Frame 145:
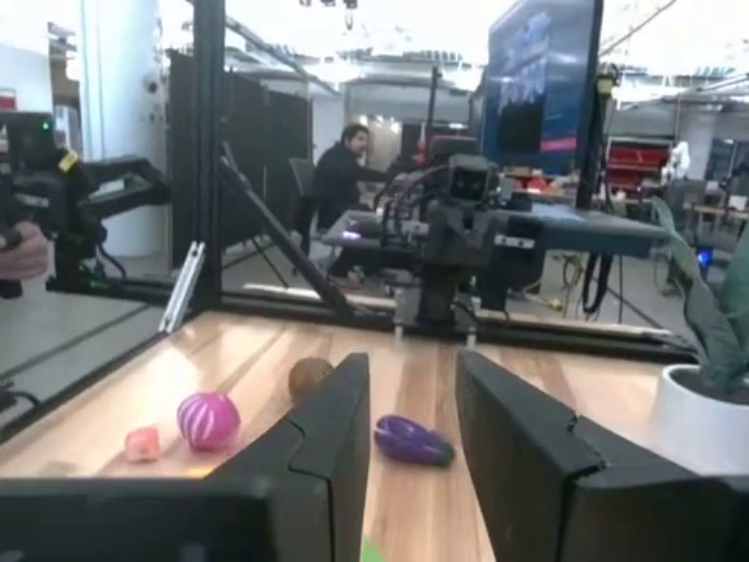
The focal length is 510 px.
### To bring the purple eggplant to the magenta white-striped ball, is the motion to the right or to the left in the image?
Left

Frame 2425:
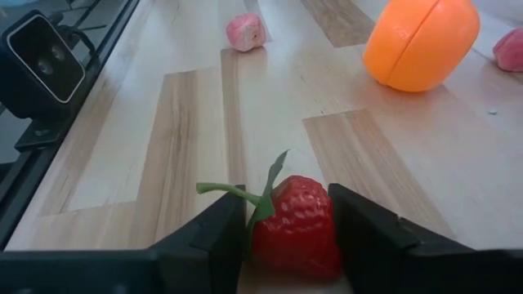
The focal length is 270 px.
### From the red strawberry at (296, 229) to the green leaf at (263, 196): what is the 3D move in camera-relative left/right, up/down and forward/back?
Left: 0.4 inches; up: 0.3 inches; forward: 0.4 inches

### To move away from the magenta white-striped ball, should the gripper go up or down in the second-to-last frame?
Up

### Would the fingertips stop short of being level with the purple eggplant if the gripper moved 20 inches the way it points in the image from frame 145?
No

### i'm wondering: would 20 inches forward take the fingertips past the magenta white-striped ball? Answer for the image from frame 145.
Yes

